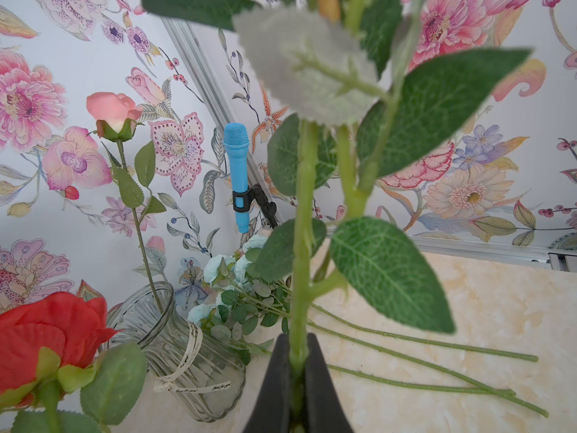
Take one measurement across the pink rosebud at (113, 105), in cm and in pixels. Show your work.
Actual span ≈ 4.1 cm
Edges: (105, 121), (121, 93)
Span in the image = √((121 − 105)² + (121 − 93)²) = 32 px
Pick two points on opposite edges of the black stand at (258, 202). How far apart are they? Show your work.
Actual span ≈ 9.9 cm
Edges: (233, 191), (276, 210)
Span in the image = √((276 − 233)² + (210 − 191)²) = 47 px
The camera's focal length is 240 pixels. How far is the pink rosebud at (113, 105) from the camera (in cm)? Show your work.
Depth = focal length × actual span ÷ span in the image = 240 × 4.1 ÷ 32 = 30.7 cm
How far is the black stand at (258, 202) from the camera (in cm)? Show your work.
Depth = focal length × actual span ÷ span in the image = 240 × 9.9 ÷ 47 = 50.6 cm
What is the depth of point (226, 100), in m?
0.600
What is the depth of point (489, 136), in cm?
38.8
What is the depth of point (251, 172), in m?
0.695
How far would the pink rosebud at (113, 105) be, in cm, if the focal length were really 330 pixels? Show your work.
Depth = focal length × actual span ÷ span in the image = 330 × 4.1 ÷ 32 = 42.3 cm
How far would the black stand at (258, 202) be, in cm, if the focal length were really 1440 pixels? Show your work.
Depth = focal length × actual span ÷ span in the image = 1440 × 9.9 ÷ 47 = 303.3 cm
